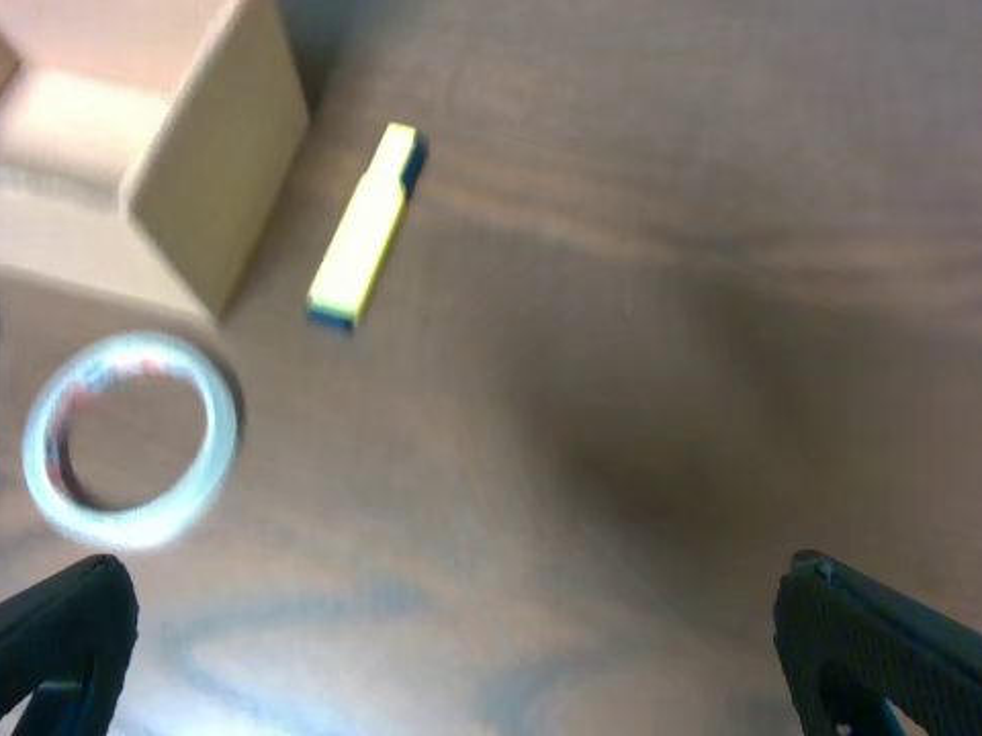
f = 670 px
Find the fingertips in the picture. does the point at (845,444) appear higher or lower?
Higher

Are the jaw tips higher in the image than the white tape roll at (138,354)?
No

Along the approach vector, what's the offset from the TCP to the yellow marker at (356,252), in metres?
0.249 metres

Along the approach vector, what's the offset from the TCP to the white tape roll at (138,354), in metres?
0.219 metres

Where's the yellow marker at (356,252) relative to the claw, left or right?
Left

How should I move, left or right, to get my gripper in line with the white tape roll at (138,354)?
Left

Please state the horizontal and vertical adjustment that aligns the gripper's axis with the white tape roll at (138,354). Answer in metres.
Left by 0.151 metres / down by 0.057 metres

